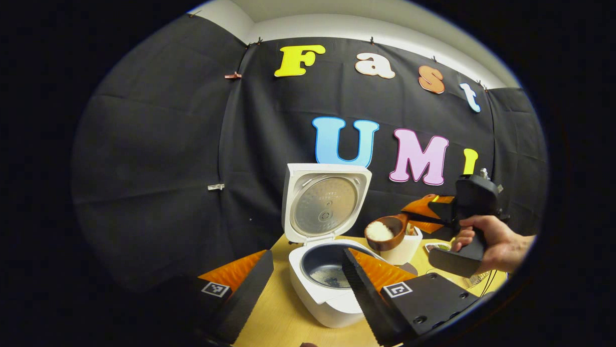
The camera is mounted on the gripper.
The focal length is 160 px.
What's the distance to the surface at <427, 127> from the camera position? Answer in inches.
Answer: The camera is 25.9 in from the surface at <427, 127>.
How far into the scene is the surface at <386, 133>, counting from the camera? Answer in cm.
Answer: About 71.4 cm.
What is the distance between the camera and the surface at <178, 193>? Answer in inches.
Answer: I'd estimate 21.5 in.
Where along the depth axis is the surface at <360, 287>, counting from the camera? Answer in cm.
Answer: Roughly 8.0 cm.
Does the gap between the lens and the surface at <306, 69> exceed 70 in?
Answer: Nope
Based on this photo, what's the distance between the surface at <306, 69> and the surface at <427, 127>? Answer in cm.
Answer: About 74.7 cm apart.
